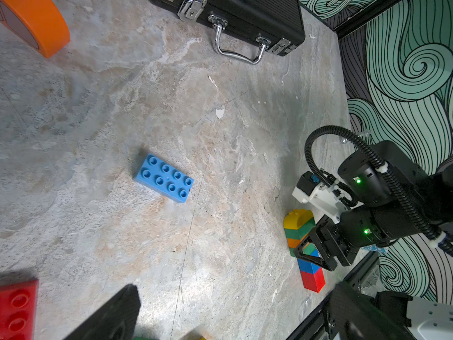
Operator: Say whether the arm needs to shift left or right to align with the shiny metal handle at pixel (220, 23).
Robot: Easy: left.
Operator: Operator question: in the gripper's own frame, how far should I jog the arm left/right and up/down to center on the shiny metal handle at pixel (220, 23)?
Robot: It's 0.023m to the left and 0.151m up.
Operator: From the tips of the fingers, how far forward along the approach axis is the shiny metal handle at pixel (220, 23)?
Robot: That'd be 0.309m.
